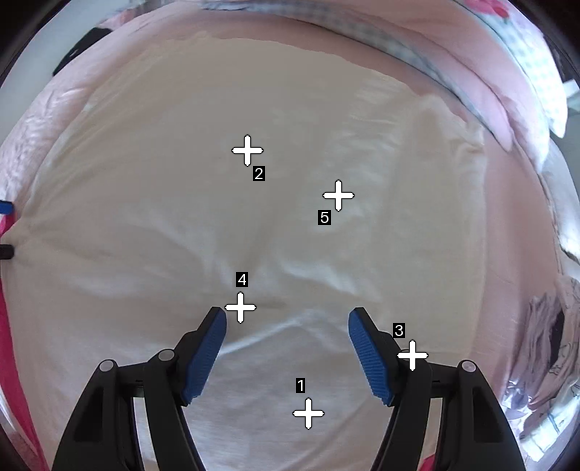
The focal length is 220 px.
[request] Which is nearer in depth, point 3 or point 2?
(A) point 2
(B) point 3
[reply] (B) point 3
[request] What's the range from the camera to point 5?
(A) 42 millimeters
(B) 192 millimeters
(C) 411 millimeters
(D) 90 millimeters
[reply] (B) 192 millimeters
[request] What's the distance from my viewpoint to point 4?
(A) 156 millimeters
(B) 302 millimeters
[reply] (A) 156 millimeters
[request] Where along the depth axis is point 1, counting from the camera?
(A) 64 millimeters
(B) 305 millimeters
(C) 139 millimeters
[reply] (C) 139 millimeters
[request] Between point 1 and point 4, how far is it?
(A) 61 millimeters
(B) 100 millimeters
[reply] (B) 100 millimeters
